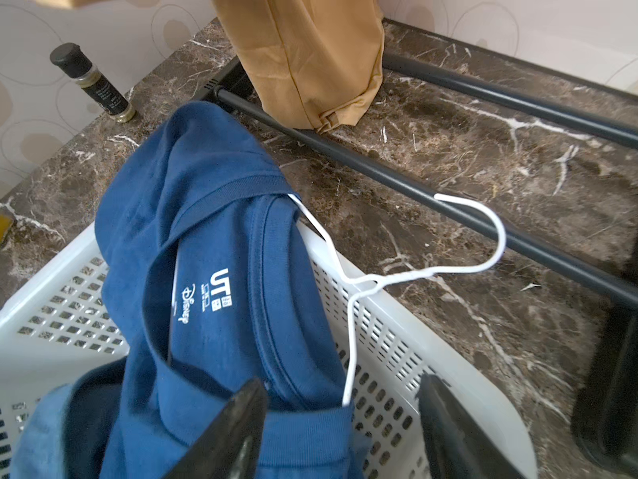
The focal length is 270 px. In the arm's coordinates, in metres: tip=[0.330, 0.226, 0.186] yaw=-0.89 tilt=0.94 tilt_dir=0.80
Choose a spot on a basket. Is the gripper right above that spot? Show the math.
Basket: at (54, 335)
Spot straight below the gripper: (371, 385)
Error right in the picture ≈ -0.282 m
Error up in the picture ≈ 0.034 m
Picture right, in the arm's axes = (cos(yaw), sin(yaw)) = (cos(-0.89), sin(-0.89)) = (0.629, -0.777)
Picture up, in the arm's axes = (-sin(yaw), cos(yaw)) = (0.777, 0.629)
Move = error right × picture right + error up × picture up = -0.282 × (0.629, -0.777) + 0.034 × (0.777, 0.629) = (-0.151, 0.240) m
Target = tip + move = (0.330, 0.226) + (-0.151, 0.240) = (0.179, 0.466) m
Distance to move = √((-0.151)² + 0.240²) = 0.284 m
Lined up (within 0.02 m)? 0.284 ≥ 0.02, so no
